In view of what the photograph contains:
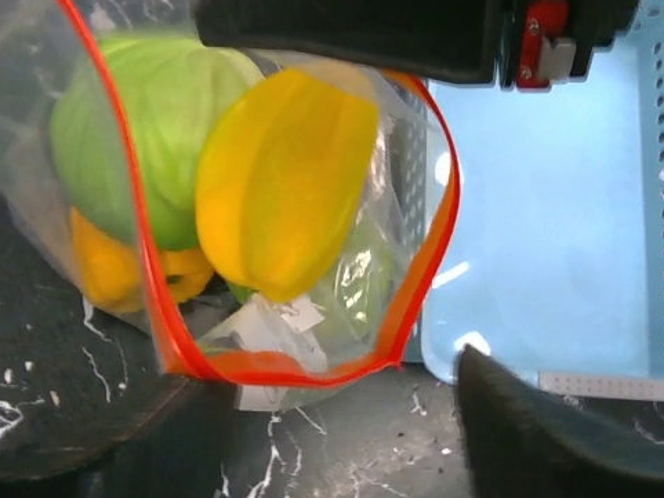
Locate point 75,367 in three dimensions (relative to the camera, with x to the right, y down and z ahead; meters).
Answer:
(-0.150, 0.069, 0.316)

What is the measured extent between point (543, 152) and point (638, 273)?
11.4cm

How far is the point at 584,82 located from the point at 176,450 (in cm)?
42.4

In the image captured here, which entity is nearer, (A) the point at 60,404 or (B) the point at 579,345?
(A) the point at 60,404

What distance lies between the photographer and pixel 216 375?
0.413 ft

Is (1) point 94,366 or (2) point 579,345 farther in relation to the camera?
(2) point 579,345

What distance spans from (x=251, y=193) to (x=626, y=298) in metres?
0.307

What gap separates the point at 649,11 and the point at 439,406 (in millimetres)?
333

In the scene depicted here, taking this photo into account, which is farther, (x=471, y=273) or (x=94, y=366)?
(x=471, y=273)

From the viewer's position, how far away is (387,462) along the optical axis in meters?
0.331

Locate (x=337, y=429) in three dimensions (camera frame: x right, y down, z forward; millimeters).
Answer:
(4, 113, 331)

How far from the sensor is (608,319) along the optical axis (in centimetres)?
37.5

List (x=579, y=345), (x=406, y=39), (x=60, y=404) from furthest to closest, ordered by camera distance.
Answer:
(x=579, y=345)
(x=60, y=404)
(x=406, y=39)

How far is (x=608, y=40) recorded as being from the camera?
0.349ft

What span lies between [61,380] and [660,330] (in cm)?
39.1

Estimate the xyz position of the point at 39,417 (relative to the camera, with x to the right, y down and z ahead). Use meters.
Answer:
(-0.167, 0.096, 0.306)

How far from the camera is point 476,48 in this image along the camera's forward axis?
123 mm

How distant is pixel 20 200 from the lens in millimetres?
333

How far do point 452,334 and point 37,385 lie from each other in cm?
25.4

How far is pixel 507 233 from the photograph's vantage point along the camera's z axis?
380 millimetres

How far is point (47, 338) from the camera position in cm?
31.7

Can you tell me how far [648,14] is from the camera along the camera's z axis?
405 mm

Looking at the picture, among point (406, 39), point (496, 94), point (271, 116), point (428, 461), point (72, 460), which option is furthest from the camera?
point (496, 94)
